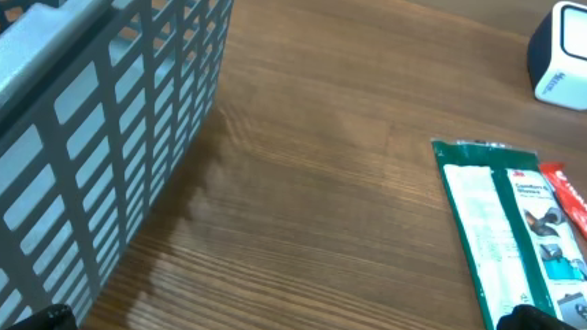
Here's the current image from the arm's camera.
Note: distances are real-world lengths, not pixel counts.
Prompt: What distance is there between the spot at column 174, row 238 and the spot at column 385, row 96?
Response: The segment joining the spot at column 174, row 238 and the spot at column 385, row 96 has a length of 31.1 cm.

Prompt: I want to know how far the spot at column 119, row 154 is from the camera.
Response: The spot at column 119, row 154 is at a depth of 24.9 cm.

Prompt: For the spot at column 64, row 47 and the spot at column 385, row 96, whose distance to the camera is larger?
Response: Of the spot at column 64, row 47 and the spot at column 385, row 96, the one with the larger depth is the spot at column 385, row 96.

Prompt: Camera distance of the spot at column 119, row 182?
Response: In this image, the depth of the spot at column 119, row 182 is roughly 27.4 cm.

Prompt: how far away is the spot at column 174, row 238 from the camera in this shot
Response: The z-distance from the camera to the spot at column 174, row 238 is 39.3 cm.

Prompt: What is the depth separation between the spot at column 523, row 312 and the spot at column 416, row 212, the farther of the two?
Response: The extra depth of the spot at column 416, row 212 over the spot at column 523, row 312 is 36.5 cm.

